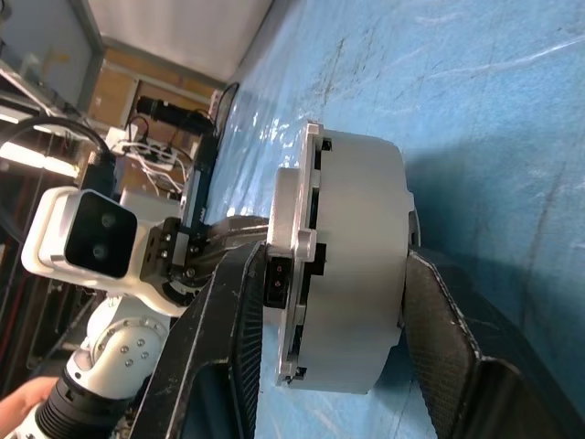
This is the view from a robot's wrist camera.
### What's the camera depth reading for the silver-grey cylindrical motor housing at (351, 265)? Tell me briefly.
The depth is 4 inches.

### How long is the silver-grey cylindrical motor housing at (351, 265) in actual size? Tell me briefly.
It's 3 inches long.

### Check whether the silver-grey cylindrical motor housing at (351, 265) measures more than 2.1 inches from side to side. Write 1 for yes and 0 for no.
0

